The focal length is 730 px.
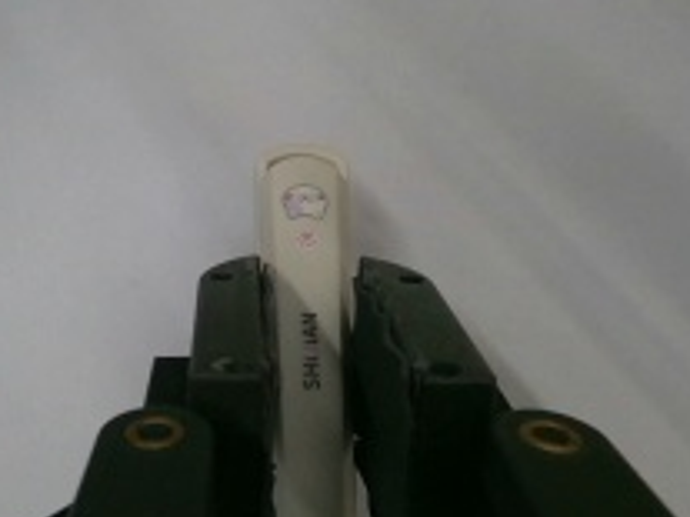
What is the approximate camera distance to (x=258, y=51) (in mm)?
158

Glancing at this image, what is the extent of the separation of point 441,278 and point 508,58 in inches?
2.10

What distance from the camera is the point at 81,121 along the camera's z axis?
0.15 m

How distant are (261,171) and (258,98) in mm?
62

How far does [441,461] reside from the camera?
7.3 cm

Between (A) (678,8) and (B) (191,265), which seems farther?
(A) (678,8)

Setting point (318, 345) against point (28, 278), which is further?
point (28, 278)

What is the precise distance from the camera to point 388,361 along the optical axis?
0.08m

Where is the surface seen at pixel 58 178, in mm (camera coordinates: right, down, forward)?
(-59, -17, 143)

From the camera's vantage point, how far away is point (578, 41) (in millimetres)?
163

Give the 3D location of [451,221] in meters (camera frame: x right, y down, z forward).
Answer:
(0.020, -0.007, 0.144)

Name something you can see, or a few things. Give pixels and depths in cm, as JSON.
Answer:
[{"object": "slim cream-coloured nail clipper", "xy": [305, 315], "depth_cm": 9.0}]

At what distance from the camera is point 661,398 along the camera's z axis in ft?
0.43

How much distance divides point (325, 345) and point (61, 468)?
0.06 m

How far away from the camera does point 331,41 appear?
0.525 feet

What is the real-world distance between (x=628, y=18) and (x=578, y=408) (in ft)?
0.29

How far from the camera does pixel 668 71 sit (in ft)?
0.53

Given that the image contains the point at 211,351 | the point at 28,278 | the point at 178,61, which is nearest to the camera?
the point at 211,351
